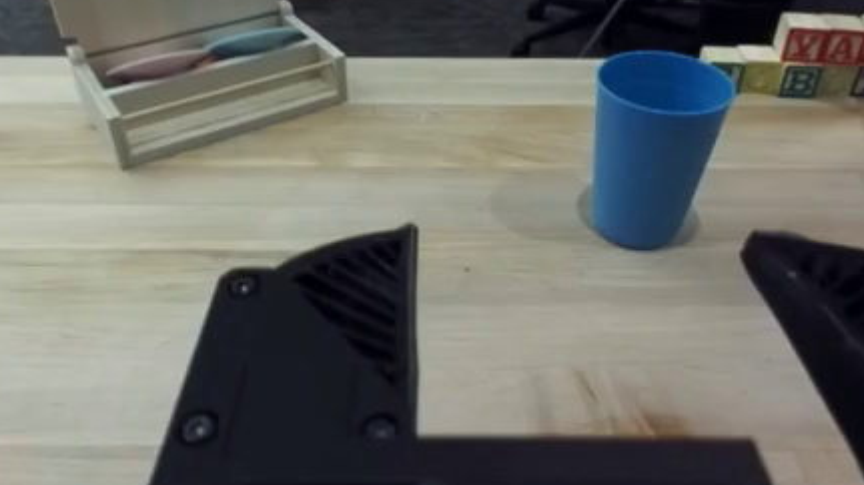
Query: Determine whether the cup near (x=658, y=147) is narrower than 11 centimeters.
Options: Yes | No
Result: Yes
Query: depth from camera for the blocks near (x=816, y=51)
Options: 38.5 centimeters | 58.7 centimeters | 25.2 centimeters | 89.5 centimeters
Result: 58.7 centimeters
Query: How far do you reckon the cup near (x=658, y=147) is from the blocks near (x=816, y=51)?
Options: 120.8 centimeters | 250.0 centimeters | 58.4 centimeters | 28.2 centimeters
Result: 28.2 centimeters
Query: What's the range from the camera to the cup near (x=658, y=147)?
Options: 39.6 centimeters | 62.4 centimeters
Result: 39.6 centimeters
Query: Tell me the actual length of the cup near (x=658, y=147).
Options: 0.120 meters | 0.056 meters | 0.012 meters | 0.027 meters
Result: 0.120 meters
